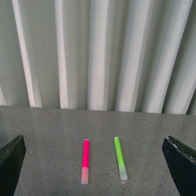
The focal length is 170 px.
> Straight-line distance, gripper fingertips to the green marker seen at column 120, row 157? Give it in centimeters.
36.0 centimeters
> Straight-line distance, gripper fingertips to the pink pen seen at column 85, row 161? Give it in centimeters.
34.1 centimeters
